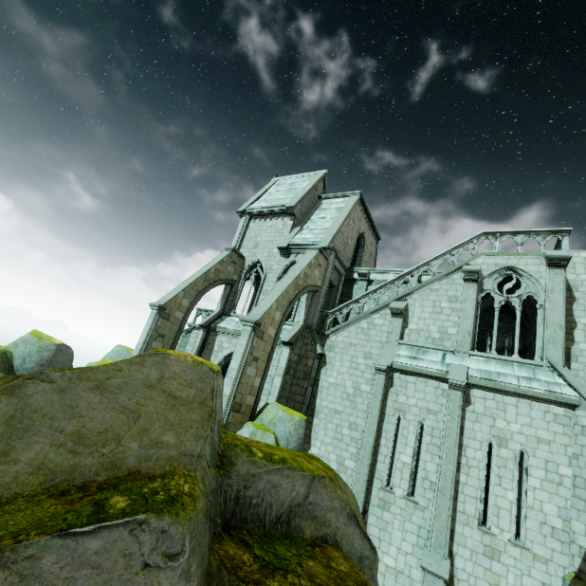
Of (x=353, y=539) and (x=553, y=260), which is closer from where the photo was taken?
(x=353, y=539)

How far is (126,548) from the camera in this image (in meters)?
3.32

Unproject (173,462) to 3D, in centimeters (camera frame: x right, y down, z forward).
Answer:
(-186, 262, 464)

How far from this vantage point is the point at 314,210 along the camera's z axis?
927 inches

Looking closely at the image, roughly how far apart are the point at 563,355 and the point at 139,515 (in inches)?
605

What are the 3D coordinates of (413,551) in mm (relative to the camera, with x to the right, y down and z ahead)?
(4542, 9720, 11353)

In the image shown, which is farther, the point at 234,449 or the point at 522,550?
the point at 522,550

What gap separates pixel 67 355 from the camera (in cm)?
1398

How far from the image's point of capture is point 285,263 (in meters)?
20.8

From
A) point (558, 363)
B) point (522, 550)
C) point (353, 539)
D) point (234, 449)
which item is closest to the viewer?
point (234, 449)

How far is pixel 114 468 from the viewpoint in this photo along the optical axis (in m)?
4.26

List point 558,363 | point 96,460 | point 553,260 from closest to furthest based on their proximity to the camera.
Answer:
point 96,460 → point 558,363 → point 553,260

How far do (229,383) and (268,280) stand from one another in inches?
372

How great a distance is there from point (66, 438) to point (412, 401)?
42.3ft

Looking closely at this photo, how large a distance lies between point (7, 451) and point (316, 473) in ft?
17.3

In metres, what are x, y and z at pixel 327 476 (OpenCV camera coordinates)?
(0.76, 4.03, 6.63)

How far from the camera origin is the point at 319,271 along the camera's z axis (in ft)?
60.3

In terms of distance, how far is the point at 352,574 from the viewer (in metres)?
5.15

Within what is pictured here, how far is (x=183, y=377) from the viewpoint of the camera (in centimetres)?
559

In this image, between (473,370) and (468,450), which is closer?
(468,450)

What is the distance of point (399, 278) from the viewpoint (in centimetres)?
1714

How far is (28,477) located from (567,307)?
20653mm

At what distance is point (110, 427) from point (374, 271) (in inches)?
725
